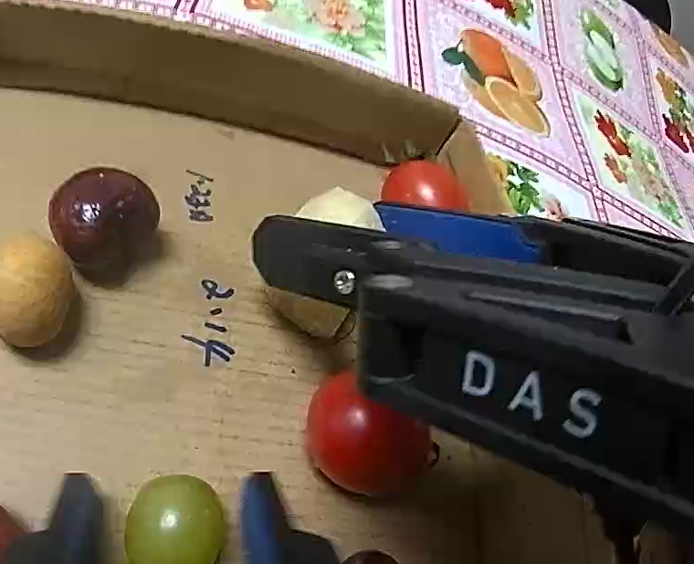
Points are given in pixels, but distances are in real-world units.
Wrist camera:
Distance between the spot at pixel x=109, y=506 and the spot at pixel x=407, y=338 please
8 cm
What distance is the spot at pixel x=407, y=338 from the camera at?
8 cm
Work out how far the spot at pixel x=569, y=41 is from the camera's viewpoint.
40 cm
Checking: how far is the spot at pixel x=405, y=290 from my camera right now?
8 cm
Length of the straight line joining the spot at pixel x=63, y=238 and the spot at pixel x=71, y=101?
8 cm
What's the distance to the spot at pixel x=363, y=401 from the camera position?
13 cm
Camera-wise, the spot at pixel x=71, y=101 or the spot at pixel x=63, y=238, which is closer?
The spot at pixel x=63, y=238
